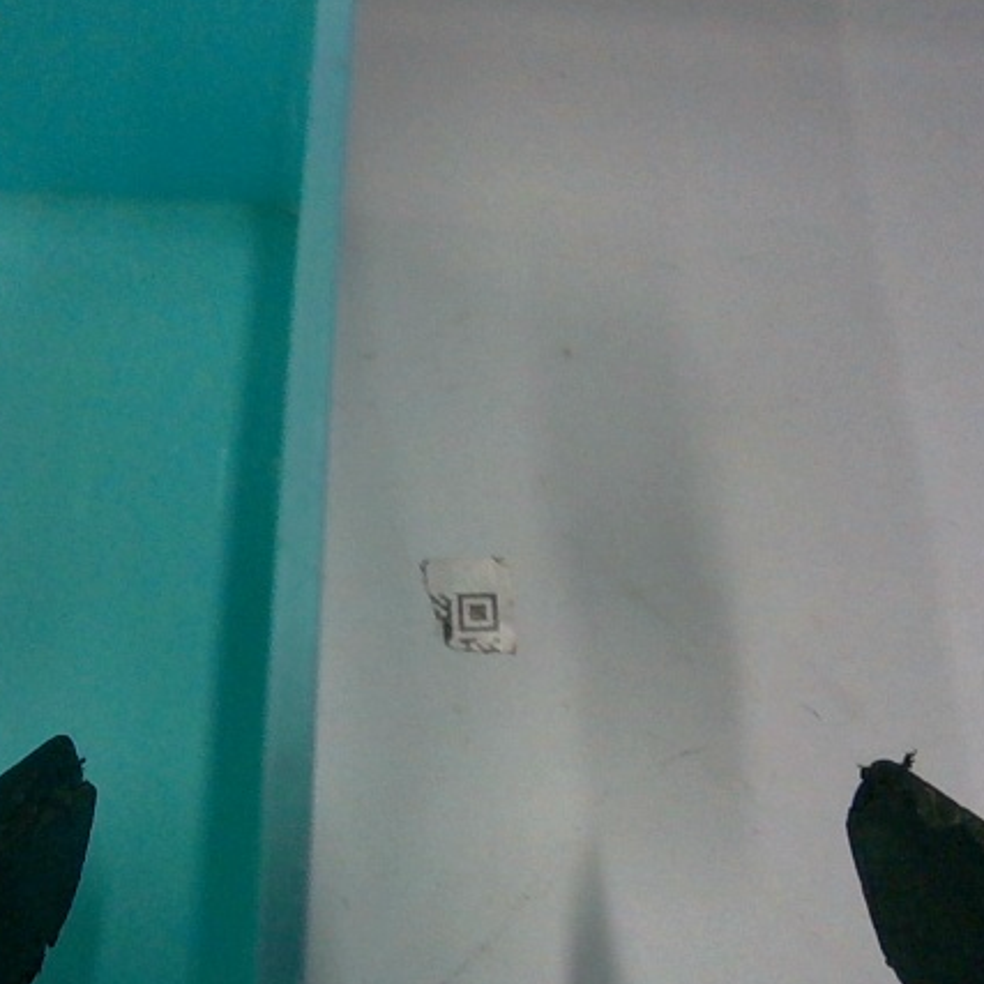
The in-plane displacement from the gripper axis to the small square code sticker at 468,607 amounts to 0.005 metres to the right and 0.027 metres down.
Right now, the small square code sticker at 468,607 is 0.079 metres from the gripper tips.
